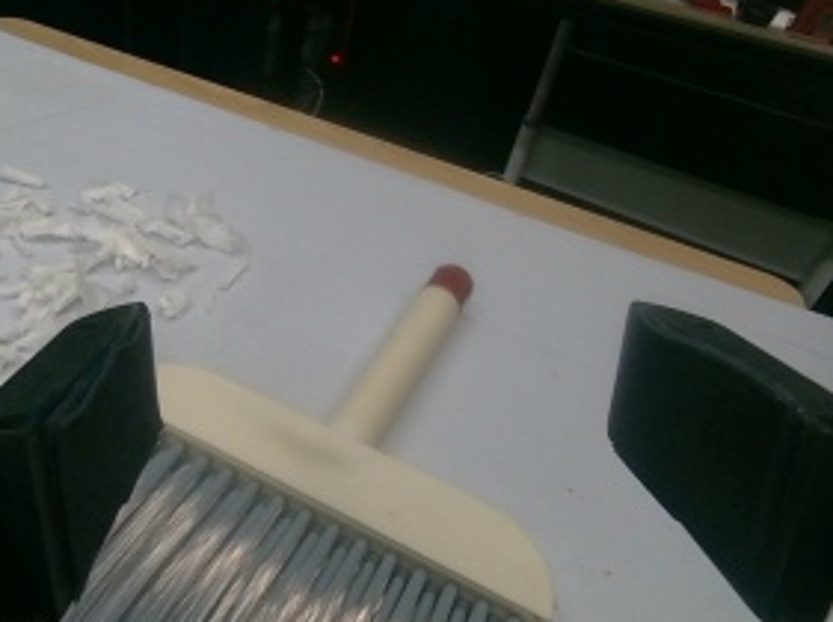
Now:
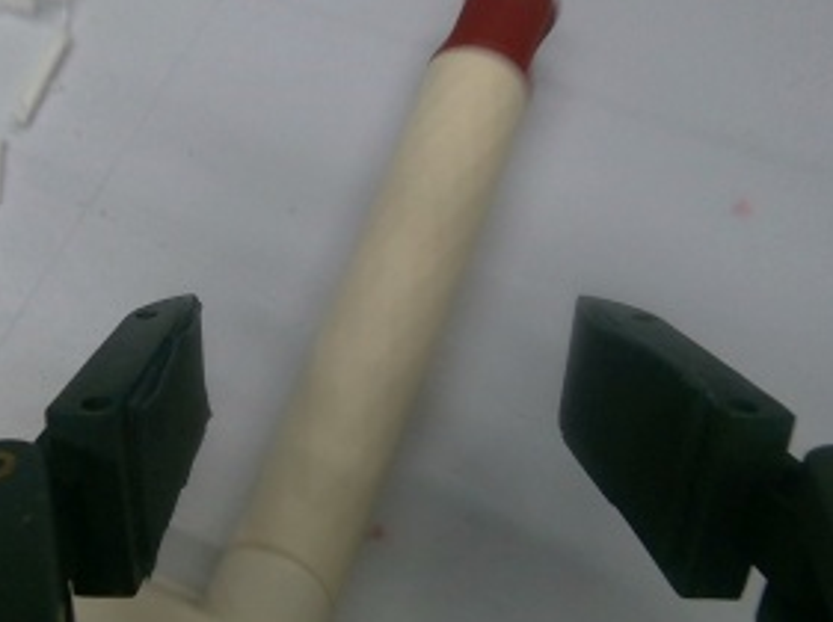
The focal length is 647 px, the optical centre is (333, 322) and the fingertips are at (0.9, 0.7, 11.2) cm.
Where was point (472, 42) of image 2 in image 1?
[439, 285]
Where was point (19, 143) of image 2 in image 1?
[222, 295]
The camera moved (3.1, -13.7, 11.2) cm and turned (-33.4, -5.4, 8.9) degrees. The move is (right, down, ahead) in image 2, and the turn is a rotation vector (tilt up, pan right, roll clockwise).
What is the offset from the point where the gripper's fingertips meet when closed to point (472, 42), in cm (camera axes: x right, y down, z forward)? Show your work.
Same point in image 1: (439, 285)
Lens distortion: small
With the camera's turn undone = (439, 285) rotated by (33.4, 5.4, -8.9) degrees = (496, -194)
Parallax in y = -194 - 42 = -236 px
Pixels from centre = -194 - 322 = -516 px
Depth = (focal length × move down - pixels from centre × move ahead) / parallax = (647 × (-13.7) - (-516) × 11.2) / (-236) = (-8863.9 - (-5779.2)) / (-236) = -3084.7 / (-236) = 13.1 cm
Right of the camera = (x - centre x) × depth / focal length = (472 - 333) × 13.1 / 647 = 2.8 cm
Down from the camera = (y - centre y) × depth / focal length = (42 - 322) × 13.1 / 647 = -5.7 cm
Offset = (right, down, depth) - fingertips = (2.8, -5.7, 13.1) - (0.9, 0.7, 11.2) = (1.9, -6.4, 1.9) cm
Would the fingertips close on that exact spot? no
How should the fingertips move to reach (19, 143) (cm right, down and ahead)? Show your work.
Same point in image 1: (222, 295)
Lens distortion: small
With the camera's turn undone = (222, 295) rotated by (33.4, 5.4, -8.9) degrees = (231, -120)
Parallax in y = -120 - 143 = -263 px
Pixels from centre = -120 - 322 = -442 px
Depth = (focal length × move down - pixels from centre × move ahead) / parallax = (647 × (-13.7) - (-442) × 11.2) / (-263) = (-8863.9 - (-4950.4)) / (-263) = -3913.5 / (-263) = 14.9 cm
Right of the camera = (x - centre x) × depth / focal length = (19 - 333) × 14.9 / 647 = -7.2 cm
Down from the camera = (y - centre y) × depth / focal length = (143 - 322) × 14.9 / 647 = -4.1 cm
Offset = (right, down, depth) - fingertips = (-7.2, -4.1, 14.9) - (0.9, 0.7, 11.2) = (-8.1, -4.8, 3.7) cm
Would the fingertips close on that exact spot? no
